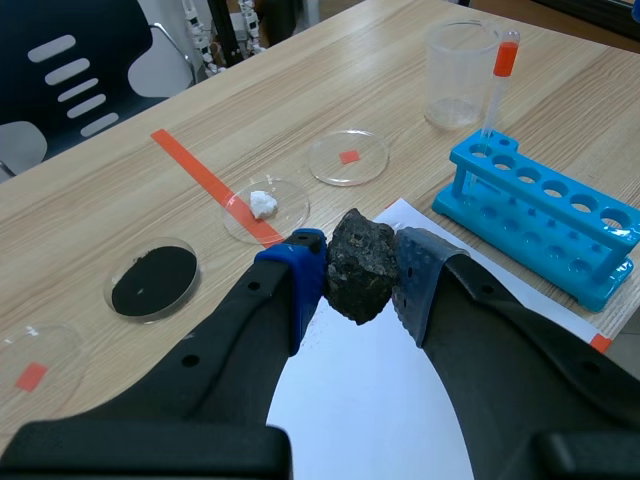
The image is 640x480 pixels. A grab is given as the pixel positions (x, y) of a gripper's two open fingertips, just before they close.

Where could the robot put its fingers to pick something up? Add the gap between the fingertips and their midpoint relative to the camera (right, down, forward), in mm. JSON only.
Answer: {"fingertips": [[242, 210], [287, 204]], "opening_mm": 48, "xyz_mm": [-62, -42, 417]}

